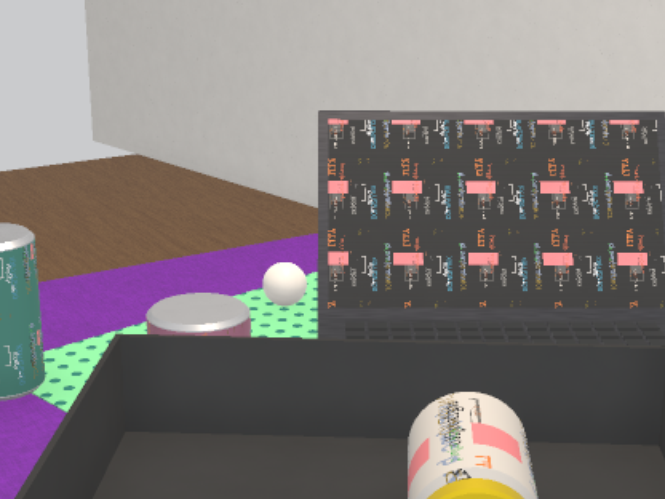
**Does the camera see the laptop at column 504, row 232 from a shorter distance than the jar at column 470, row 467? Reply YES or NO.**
NO

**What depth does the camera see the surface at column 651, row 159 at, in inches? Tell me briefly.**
That's 44.4 inches.

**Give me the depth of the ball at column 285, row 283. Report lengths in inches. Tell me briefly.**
44.6 inches or so.

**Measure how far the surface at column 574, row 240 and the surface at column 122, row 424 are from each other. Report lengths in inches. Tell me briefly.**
The distance is about 17.3 inches.

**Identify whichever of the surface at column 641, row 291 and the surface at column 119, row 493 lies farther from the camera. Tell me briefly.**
That's the surface at column 641, row 291.

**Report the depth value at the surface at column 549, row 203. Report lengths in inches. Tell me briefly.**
I'd say 44.0 inches.

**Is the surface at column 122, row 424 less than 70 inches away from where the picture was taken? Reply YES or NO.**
YES

